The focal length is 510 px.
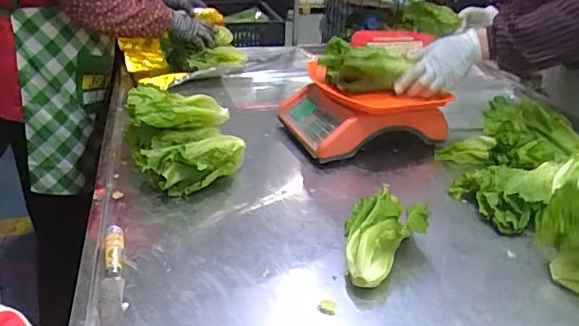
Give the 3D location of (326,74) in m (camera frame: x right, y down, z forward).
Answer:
(0.075, -0.181, 1.052)

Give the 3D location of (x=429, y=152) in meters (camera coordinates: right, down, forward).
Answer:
(0.286, -0.022, 1.052)

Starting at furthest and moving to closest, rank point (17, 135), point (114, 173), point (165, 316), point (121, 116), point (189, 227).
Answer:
point (17, 135)
point (121, 116)
point (114, 173)
point (189, 227)
point (165, 316)

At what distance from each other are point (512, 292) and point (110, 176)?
2.235 feet

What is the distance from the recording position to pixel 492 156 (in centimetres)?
99.0

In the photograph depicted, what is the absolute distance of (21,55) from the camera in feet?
3.98

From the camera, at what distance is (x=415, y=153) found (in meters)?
1.03

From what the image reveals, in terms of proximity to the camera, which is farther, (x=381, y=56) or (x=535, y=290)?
(x=381, y=56)

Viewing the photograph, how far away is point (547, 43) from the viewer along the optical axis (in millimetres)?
976

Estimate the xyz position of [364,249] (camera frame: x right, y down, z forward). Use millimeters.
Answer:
(101, 117, 693)

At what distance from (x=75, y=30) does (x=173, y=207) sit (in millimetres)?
646

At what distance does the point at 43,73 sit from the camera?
126.6 centimetres

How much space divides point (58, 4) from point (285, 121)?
61.6cm

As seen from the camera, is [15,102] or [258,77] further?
[258,77]

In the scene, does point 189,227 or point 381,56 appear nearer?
point 189,227

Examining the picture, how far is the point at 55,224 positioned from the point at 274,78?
2.495 feet

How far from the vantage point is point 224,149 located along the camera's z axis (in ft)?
3.02

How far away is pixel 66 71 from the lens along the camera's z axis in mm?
1289

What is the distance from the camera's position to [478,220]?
0.82 metres

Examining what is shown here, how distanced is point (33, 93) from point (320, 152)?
0.77 meters

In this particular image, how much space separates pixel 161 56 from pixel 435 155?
0.86 metres

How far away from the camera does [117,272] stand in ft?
2.22

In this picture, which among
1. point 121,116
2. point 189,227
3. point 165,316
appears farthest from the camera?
point 121,116
